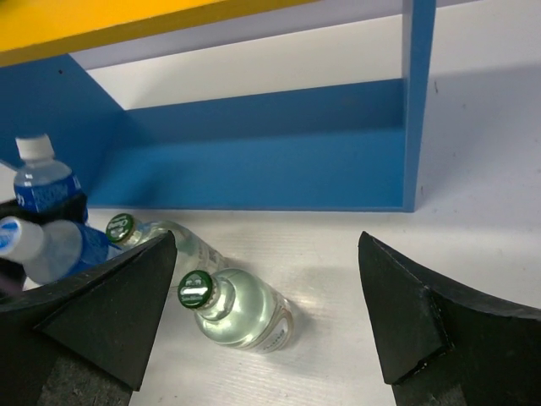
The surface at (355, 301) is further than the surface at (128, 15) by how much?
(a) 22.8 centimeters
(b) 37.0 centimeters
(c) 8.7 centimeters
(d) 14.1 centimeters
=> d
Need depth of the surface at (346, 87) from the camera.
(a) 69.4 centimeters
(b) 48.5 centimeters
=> b
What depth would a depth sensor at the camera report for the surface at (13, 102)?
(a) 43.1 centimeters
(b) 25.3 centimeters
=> a
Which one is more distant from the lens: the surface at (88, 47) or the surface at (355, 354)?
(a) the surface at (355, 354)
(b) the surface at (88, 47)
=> a
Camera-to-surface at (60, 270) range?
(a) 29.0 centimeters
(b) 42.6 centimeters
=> a
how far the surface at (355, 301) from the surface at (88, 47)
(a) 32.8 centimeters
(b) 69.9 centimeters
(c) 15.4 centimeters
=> a
